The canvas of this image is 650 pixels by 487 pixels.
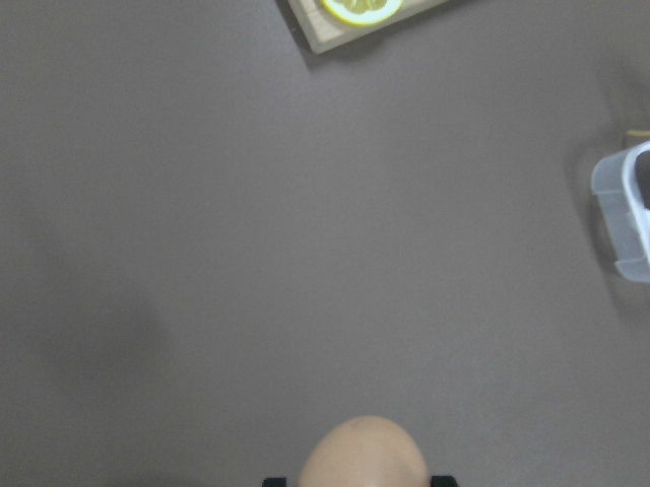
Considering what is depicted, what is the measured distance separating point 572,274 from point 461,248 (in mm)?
100

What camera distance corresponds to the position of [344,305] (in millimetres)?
316

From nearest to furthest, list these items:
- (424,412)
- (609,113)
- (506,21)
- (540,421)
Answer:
(424,412), (540,421), (506,21), (609,113)

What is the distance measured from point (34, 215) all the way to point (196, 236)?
9.0cm

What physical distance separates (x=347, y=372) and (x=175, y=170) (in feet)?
0.558

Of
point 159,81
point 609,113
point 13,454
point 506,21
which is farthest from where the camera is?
point 609,113

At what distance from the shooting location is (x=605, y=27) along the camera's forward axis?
1.353 ft

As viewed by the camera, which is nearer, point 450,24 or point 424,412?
point 424,412

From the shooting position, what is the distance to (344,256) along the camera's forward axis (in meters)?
0.320

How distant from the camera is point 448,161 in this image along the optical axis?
0.351 metres

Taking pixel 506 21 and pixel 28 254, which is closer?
pixel 28 254

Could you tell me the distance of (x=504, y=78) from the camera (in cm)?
37.3

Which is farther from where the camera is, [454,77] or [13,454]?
[454,77]

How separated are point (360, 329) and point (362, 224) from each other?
7.1cm

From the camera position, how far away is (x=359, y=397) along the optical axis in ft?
1.020

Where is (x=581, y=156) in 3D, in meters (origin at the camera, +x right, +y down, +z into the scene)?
(0.211, -0.074, 0.389)

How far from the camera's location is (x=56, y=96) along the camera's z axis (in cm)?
27.8

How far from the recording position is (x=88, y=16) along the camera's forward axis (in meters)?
0.289

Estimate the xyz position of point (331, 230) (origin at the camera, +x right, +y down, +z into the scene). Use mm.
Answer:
(4, -10, 319)

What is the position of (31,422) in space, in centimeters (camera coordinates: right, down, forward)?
(-16.0, 9.6, 25.6)

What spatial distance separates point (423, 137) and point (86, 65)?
22.6 centimetres

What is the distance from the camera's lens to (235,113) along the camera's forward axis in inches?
12.11

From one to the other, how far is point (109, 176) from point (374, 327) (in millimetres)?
193
